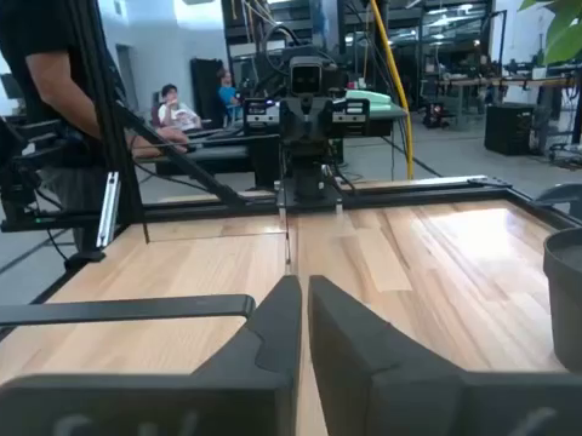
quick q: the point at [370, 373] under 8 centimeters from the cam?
Yes.

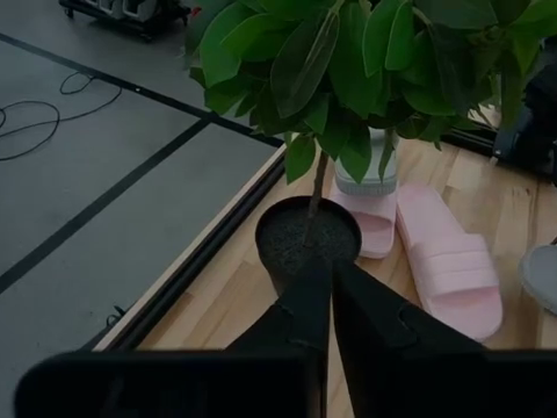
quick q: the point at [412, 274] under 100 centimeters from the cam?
Yes.

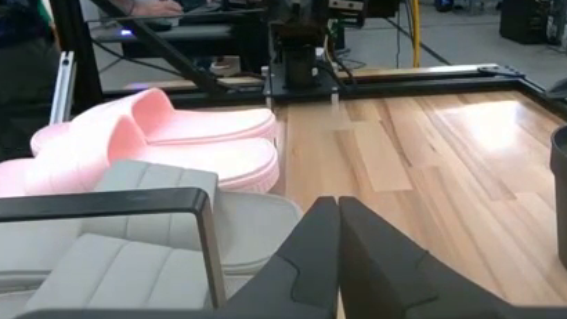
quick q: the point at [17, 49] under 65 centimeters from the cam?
No.

